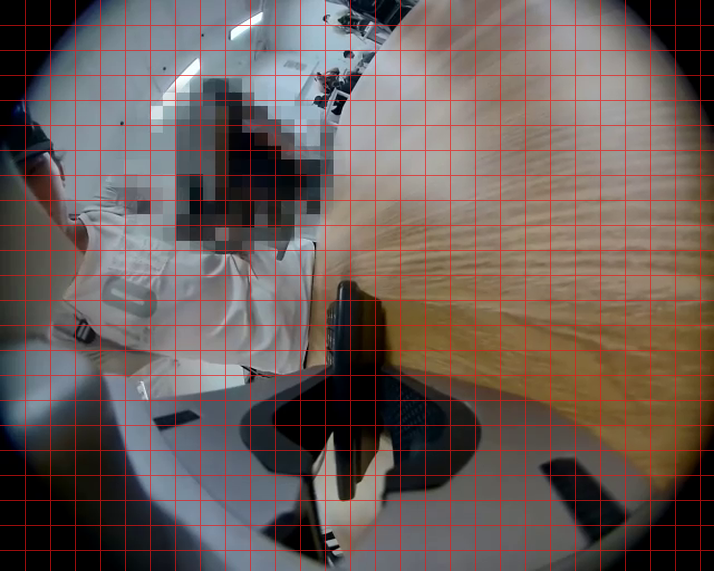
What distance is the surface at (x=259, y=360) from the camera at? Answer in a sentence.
The range from the camera to the surface at (x=259, y=360) is 384 mm.

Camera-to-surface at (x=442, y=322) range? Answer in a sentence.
Along the camera's viewing axis, the surface at (x=442, y=322) is 72 mm out.

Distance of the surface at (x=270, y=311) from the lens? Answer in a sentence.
From the viewpoint of this photo, the surface at (x=270, y=311) is 368 mm away.

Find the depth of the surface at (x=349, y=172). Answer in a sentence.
The distance between the lens and the surface at (x=349, y=172) is 215 mm.

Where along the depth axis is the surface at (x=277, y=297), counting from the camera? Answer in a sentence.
The camera's distance to the surface at (x=277, y=297) comes out to 373 mm.

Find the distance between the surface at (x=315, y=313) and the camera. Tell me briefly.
The surface at (x=315, y=313) sits 348 mm from the camera.

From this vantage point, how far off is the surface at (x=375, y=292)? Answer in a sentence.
The estimated depth of the surface at (x=375, y=292) from the camera is 130 mm.

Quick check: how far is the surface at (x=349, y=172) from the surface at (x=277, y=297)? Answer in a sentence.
A string stretched from the surface at (x=349, y=172) to the surface at (x=277, y=297) would measure 307 mm.

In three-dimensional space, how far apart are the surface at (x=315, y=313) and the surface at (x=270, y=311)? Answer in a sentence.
From the surface at (x=315, y=313) to the surface at (x=270, y=311) it is 118 mm.

